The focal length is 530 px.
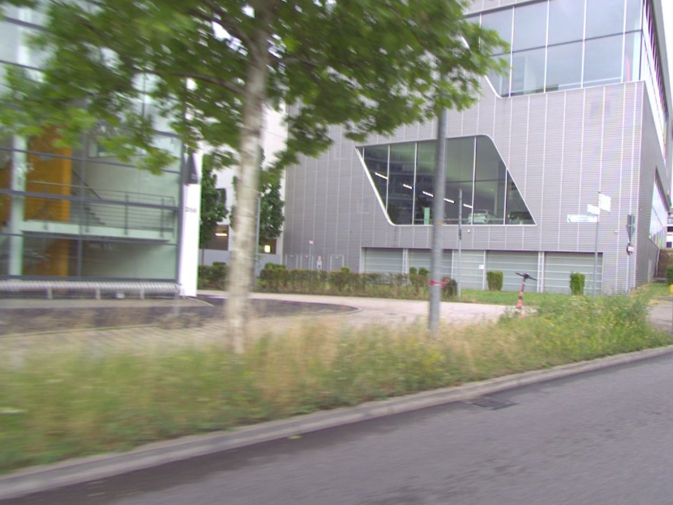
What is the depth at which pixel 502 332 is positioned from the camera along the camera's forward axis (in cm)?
989

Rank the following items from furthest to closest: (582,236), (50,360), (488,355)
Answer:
(582,236)
(488,355)
(50,360)

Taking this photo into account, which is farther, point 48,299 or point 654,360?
point 48,299

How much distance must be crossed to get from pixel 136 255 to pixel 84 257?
2.66 m

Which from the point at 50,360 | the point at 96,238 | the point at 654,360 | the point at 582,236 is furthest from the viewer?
the point at 582,236

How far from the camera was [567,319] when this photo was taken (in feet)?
33.0

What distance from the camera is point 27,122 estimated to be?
757 centimetres

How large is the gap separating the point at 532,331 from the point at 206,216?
96.3ft

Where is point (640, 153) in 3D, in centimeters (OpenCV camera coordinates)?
(1943, -609, 3315)

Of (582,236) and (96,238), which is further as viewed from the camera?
(582,236)

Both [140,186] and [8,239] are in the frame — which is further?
[140,186]

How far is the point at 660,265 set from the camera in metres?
48.4

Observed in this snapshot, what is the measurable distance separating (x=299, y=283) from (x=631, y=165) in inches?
938

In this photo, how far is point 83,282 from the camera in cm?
1674

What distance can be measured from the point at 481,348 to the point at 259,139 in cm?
445

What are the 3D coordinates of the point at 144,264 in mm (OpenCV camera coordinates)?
(-6659, 432, 19123)

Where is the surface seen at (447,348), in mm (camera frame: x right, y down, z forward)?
(1639, 1353, 7718)

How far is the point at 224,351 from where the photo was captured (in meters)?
6.15

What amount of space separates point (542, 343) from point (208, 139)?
6.20m

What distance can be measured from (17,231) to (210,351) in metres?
12.7

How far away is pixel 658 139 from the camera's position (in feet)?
141

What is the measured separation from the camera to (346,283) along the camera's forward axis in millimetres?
22557

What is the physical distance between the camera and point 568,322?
9.75 metres
